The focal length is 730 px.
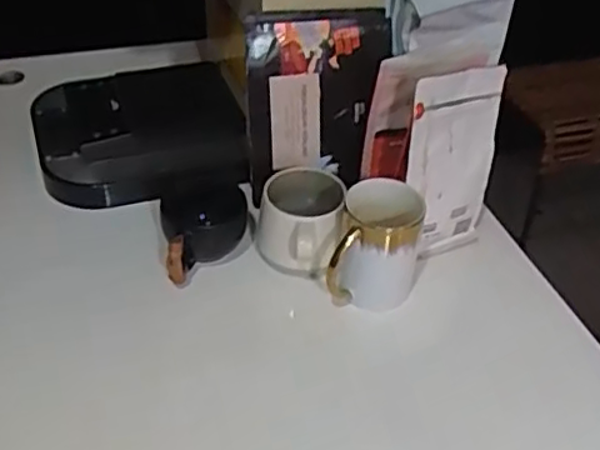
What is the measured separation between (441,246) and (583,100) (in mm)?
1245

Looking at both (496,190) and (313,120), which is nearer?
(313,120)

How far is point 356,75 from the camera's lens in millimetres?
693

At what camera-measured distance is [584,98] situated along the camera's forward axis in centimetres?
178.1

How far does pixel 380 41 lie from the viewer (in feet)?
2.253

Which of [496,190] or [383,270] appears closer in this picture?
[383,270]

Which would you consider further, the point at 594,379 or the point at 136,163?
the point at 136,163

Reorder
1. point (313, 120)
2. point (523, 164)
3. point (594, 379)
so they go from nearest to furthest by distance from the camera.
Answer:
point (594, 379) → point (313, 120) → point (523, 164)

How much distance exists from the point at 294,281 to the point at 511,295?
204 millimetres

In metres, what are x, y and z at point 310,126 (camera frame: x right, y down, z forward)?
(0.010, -0.095, 0.708)

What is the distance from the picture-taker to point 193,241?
0.656m

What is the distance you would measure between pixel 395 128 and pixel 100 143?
29.7cm

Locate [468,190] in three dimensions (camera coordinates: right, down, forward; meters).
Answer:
(0.159, -0.032, 0.684)

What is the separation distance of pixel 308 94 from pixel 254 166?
94 millimetres

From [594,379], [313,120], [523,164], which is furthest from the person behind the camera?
[523,164]

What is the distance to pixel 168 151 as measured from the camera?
2.504ft

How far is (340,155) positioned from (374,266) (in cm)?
14.5

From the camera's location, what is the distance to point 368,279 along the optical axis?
0.639 m

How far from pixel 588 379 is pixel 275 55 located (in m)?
0.401

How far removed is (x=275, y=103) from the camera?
2.262ft

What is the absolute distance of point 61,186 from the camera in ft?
2.372

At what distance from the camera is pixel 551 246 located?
1.814 metres

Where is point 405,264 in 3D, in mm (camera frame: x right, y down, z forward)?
(91, 34, 627)
